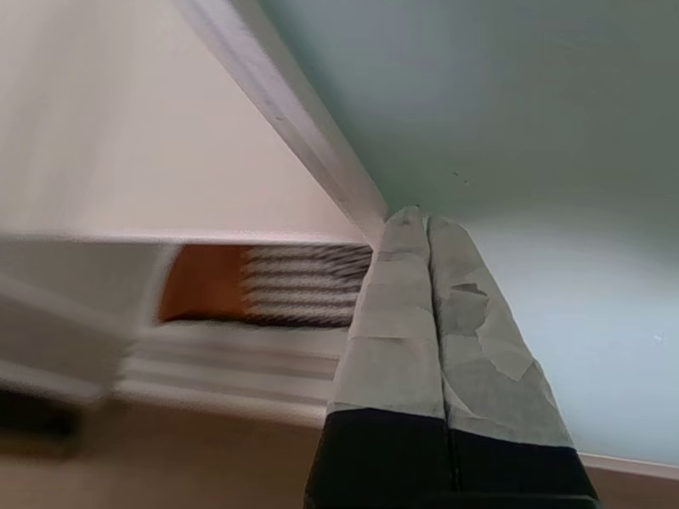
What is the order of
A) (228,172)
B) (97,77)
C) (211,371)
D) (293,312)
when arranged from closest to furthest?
(228,172) < (97,77) < (293,312) < (211,371)

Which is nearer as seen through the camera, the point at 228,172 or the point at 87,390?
the point at 228,172

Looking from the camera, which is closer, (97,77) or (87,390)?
(97,77)

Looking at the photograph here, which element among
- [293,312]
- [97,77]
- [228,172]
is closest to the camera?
[228,172]

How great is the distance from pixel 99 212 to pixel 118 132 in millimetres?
84

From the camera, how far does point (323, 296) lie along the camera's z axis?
765 millimetres

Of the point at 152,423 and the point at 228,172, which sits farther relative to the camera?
the point at 152,423

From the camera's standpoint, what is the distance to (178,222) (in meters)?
0.45

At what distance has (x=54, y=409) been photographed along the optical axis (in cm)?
106.4

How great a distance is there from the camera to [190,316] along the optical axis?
0.90 m

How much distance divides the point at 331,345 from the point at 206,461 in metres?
0.31

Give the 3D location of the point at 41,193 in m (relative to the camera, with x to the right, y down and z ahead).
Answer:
(-0.280, -0.058, 0.534)

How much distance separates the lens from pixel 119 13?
606 millimetres

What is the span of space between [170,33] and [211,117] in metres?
0.13

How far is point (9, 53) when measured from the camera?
2.155 feet

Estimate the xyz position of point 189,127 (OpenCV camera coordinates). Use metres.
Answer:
(-0.130, -0.111, 0.492)

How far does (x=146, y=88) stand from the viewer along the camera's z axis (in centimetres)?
53.6

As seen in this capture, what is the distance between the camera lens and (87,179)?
20.35 inches

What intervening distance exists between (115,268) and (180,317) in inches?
5.98

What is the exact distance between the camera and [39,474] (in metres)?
1.06

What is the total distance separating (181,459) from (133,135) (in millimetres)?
655

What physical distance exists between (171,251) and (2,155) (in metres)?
0.47

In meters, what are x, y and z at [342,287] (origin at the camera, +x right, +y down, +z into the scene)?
(0.007, 0.046, 0.752)
